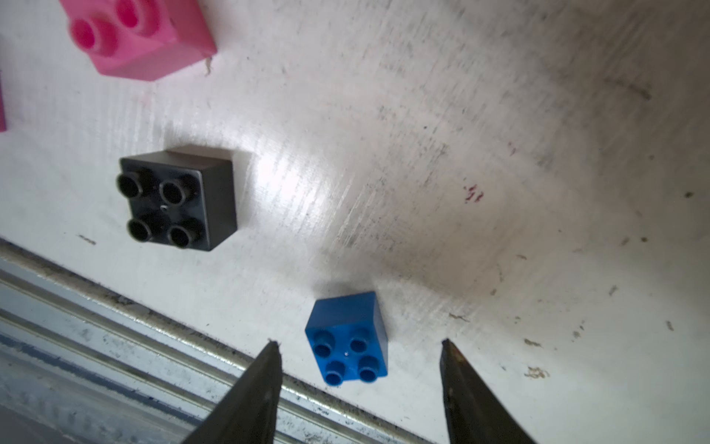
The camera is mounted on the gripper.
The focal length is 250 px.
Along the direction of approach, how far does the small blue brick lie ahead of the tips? Projected onto the approach axis, the distance from the fingertips to the small blue brick comes to 1.2 centimetres.
